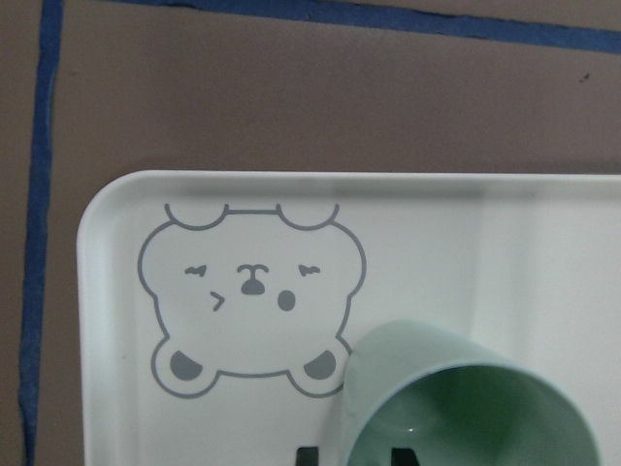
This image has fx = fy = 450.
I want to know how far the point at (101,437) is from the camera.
0.202 m
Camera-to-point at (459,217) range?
0.204 m
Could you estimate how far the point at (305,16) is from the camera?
0.198 m
